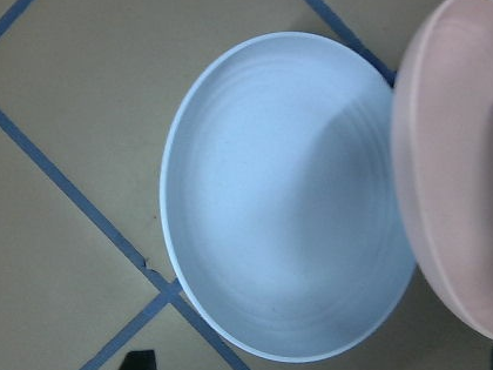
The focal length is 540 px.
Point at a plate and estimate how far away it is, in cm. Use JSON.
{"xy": [289, 249], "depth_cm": 37.4}
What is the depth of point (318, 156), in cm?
37.9
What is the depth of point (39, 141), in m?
0.42
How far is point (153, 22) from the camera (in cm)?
41.0
